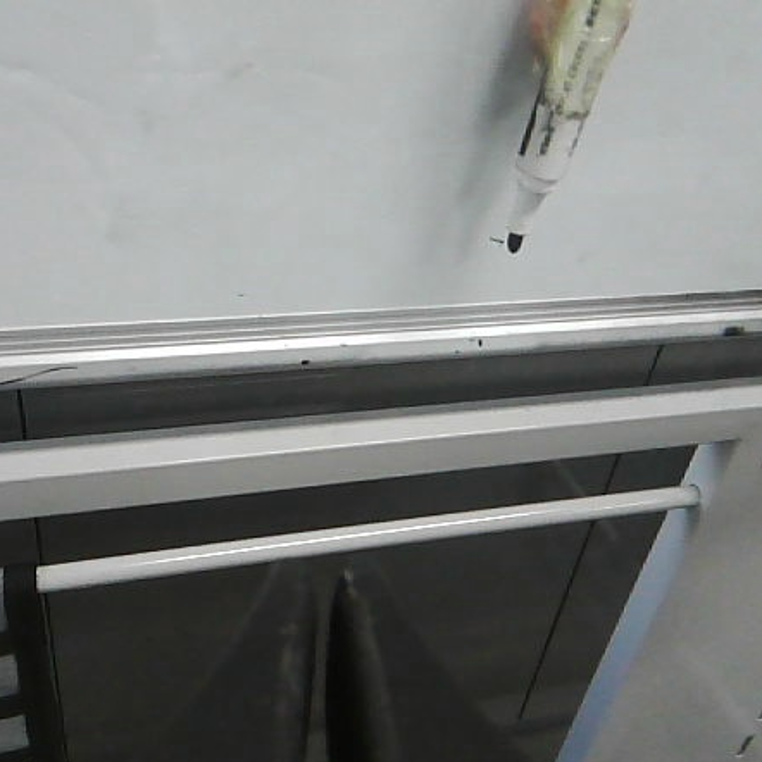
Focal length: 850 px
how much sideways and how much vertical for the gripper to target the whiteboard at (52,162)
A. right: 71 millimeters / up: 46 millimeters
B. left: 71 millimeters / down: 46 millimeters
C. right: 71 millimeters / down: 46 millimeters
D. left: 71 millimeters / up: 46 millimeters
D. left: 71 millimeters / up: 46 millimeters
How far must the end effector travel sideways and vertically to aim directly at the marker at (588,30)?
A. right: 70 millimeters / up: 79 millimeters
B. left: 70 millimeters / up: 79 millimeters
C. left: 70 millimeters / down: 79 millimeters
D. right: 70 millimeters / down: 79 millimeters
A. right: 70 millimeters / up: 79 millimeters
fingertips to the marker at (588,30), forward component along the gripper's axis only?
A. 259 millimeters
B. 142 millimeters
B. 142 millimeters
